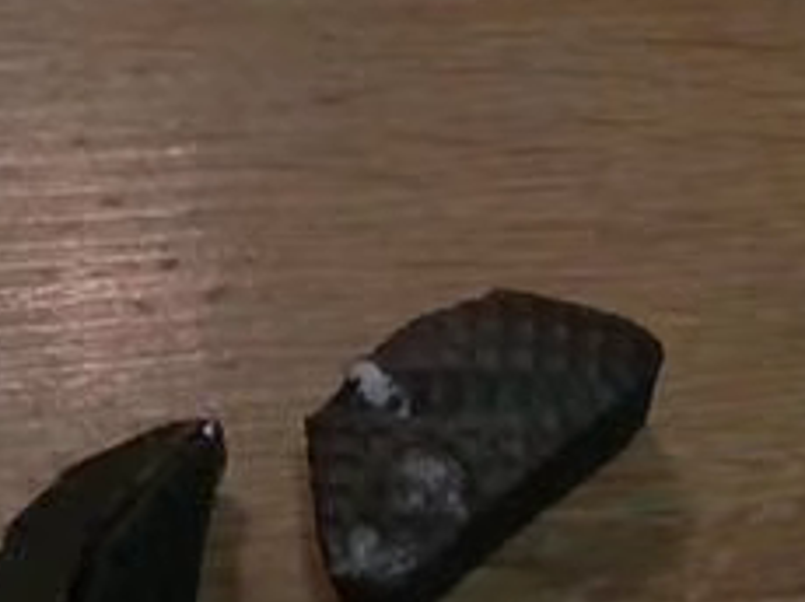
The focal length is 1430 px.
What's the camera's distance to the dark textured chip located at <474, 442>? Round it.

It's about 4 inches away.

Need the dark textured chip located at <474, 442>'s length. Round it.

It's about 1 inch long.

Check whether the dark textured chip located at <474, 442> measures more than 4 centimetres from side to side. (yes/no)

no

